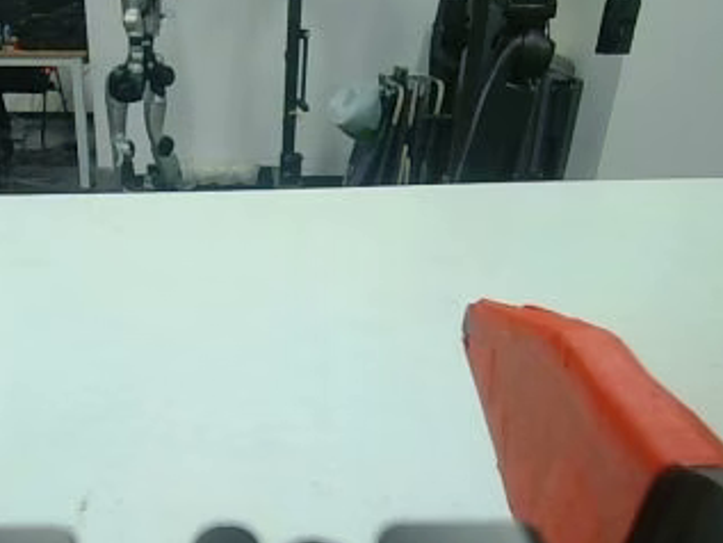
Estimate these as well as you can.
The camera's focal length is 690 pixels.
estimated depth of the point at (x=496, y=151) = 186.6 cm
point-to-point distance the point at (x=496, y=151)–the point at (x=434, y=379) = 157.3 cm
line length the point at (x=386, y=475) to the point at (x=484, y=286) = 26.4 cm
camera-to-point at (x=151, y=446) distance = 27.3 cm
